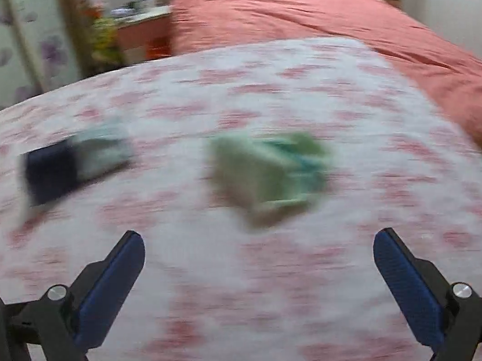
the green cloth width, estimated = 8.4 cm
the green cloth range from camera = 18.6 cm
